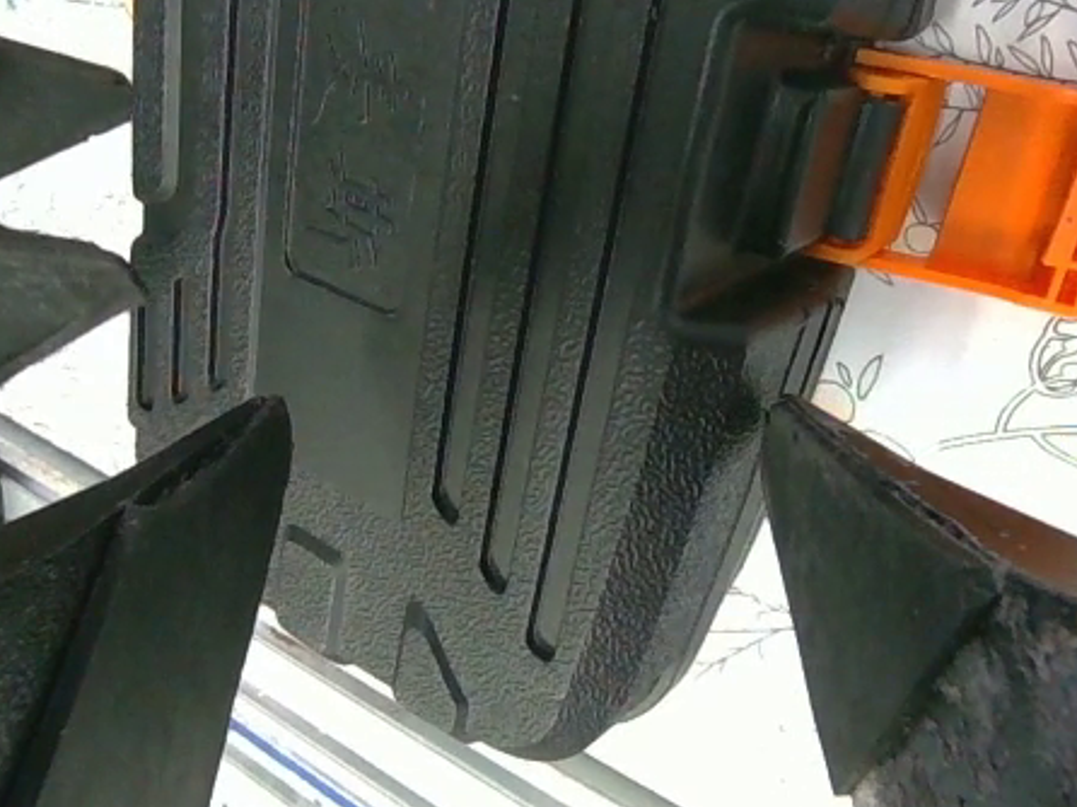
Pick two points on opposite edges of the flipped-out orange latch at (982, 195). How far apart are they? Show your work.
Actual size ≈ 3.5 cm
Edges: (961, 286), (1011, 75)
Apparent size = √((1011 − 961)² + (286 − 75)²) = 217 px
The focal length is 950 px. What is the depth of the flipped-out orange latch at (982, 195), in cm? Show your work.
Distance from the camera = focal length × actual size ÷ apparent size = 950 × 3.5 ÷ 217 = 15.3 cm
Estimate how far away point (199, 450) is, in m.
0.115
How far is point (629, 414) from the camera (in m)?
0.138
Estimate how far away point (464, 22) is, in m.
0.141
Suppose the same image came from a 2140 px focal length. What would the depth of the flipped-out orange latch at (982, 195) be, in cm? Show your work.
Distance from the camera = focal length × actual size ÷ apparent size = 2140 × 3.5 ÷ 217 = 34.5 cm
